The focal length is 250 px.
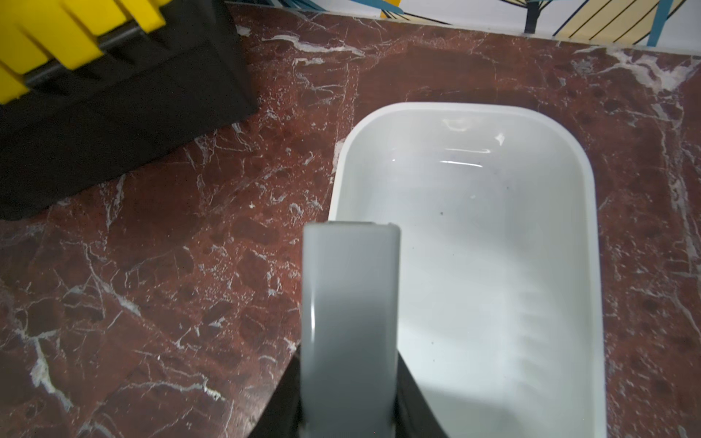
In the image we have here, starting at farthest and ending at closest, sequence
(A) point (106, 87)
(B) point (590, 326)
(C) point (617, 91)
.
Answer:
(C) point (617, 91) → (A) point (106, 87) → (B) point (590, 326)

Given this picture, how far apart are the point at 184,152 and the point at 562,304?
37.1cm

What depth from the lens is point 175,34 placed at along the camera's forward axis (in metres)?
0.168

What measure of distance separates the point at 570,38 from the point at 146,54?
392 mm

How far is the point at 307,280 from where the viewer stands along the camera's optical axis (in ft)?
0.217

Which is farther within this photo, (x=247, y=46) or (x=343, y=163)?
(x=247, y=46)

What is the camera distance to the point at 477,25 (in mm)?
272

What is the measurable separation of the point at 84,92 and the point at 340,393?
0.839ft

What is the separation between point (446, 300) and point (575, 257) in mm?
92

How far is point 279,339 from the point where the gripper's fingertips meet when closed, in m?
0.156

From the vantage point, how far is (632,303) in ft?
0.629

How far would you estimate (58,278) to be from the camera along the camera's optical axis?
10.96 inches

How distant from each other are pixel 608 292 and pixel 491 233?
0.310ft

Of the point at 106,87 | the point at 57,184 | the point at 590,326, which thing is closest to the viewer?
the point at 590,326

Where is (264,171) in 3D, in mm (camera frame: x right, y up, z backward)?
(-86, 45, -266)

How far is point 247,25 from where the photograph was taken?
0.314 meters

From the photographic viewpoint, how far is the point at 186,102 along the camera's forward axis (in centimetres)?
23.3

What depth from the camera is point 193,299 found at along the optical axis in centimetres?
24.8

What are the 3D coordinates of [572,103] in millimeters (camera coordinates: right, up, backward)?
(214, 99, -230)

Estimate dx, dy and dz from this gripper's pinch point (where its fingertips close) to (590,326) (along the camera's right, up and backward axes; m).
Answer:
(0.137, -0.006, -0.042)

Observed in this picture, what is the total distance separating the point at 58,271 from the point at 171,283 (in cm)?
15.0

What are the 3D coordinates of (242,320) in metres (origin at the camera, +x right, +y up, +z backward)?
(-0.098, -0.093, -0.236)

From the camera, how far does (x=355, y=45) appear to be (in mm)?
282

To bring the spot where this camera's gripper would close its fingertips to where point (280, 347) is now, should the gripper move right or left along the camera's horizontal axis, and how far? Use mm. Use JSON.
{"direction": "left", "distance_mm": 59}

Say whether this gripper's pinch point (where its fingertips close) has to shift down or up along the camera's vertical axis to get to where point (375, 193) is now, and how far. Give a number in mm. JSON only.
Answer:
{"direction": "up", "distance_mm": 71}

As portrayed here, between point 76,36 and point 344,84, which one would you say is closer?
point 76,36
